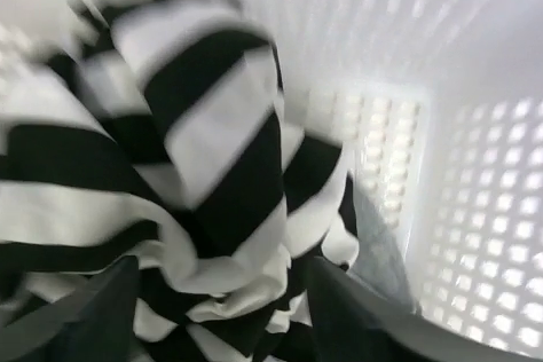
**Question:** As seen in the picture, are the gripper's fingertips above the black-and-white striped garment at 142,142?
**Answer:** no

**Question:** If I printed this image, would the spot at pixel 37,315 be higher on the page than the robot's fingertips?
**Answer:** no

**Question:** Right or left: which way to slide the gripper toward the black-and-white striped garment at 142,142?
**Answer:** left

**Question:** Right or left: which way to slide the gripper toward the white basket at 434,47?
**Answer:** right

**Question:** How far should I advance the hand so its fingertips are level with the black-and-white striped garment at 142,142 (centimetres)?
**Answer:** 2.9 centimetres

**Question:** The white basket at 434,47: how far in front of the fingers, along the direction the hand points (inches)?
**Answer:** 4.7 inches

